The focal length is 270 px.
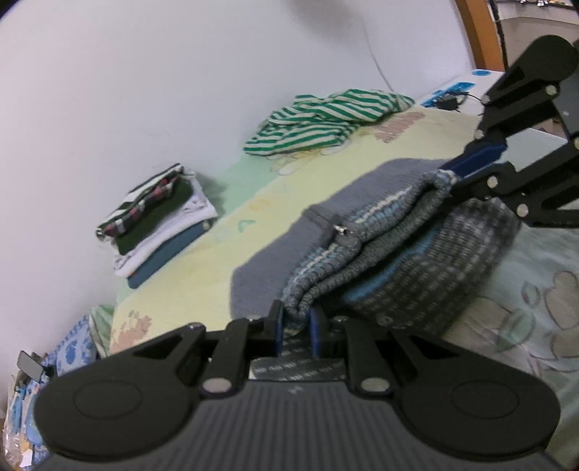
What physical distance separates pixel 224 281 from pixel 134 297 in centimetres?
24.8

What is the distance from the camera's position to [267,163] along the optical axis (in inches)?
23.79

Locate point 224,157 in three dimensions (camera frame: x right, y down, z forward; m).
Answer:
(-0.197, -0.226, 0.682)

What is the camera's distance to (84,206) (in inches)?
21.26

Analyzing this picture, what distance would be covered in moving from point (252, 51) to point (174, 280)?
0.599 metres

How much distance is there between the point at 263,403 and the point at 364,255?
12.2 centimetres

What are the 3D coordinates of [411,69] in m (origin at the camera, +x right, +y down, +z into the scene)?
(0.429, -0.654, 0.805)

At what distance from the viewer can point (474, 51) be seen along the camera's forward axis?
886mm

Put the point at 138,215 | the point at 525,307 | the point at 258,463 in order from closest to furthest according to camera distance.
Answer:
the point at 258,463 → the point at 525,307 → the point at 138,215

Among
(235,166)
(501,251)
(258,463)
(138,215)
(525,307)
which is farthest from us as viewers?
(235,166)

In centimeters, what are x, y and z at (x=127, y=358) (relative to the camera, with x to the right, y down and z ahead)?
(-5.0, 3.4, 6.2)

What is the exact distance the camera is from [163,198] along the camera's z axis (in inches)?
17.27

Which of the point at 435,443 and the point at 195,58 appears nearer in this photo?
the point at 435,443

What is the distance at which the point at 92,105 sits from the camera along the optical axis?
45.0cm

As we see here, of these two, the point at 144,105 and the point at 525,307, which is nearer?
the point at 525,307

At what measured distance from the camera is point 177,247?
48.4cm

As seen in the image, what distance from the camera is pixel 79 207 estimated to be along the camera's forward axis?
531 millimetres

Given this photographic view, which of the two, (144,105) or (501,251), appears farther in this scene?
(144,105)

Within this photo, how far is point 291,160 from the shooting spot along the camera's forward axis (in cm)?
56.0

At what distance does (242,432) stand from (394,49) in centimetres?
106.9

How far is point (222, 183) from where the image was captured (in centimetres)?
65.6

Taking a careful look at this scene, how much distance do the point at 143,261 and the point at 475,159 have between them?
53.1 centimetres

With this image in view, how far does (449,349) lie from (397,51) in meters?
1.041
